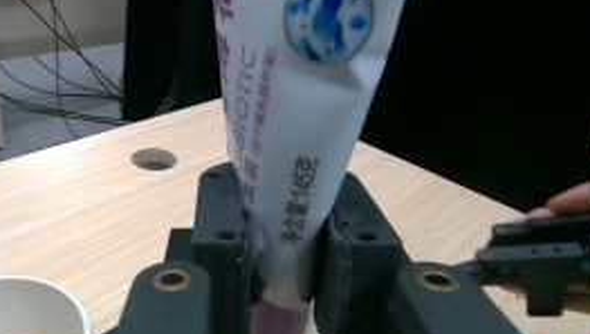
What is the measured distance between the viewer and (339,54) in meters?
0.067

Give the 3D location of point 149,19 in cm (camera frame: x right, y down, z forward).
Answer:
(-44.9, -45.6, 145.0)

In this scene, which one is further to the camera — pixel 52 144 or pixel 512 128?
pixel 52 144

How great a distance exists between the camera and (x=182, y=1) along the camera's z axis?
1433 mm

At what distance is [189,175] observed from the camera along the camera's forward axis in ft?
1.653

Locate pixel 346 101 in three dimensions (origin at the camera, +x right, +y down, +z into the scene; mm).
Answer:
(7, -9, 72)

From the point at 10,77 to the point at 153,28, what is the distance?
84.6 cm

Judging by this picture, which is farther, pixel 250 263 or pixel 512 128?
pixel 512 128

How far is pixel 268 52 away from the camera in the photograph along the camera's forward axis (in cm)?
6.8

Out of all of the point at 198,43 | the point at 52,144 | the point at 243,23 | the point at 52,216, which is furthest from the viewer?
the point at 52,144

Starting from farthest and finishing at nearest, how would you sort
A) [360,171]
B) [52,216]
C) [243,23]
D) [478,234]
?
1. [360,171]
2. [478,234]
3. [52,216]
4. [243,23]

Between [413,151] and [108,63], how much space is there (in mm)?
1304

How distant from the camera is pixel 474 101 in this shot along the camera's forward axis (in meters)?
1.134

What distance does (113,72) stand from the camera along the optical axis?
6.371 ft

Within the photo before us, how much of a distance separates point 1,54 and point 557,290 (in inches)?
66.02

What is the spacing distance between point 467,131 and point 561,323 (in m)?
0.791

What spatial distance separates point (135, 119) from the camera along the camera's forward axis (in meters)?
1.626

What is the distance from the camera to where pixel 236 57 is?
7.2 centimetres

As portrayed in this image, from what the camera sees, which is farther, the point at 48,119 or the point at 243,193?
the point at 48,119

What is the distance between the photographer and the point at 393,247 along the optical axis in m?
0.079

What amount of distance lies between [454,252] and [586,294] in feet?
0.682

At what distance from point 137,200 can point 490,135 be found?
90.3 centimetres

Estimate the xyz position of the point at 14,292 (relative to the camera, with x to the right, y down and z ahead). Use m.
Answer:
(-0.127, 0.057, 0.205)
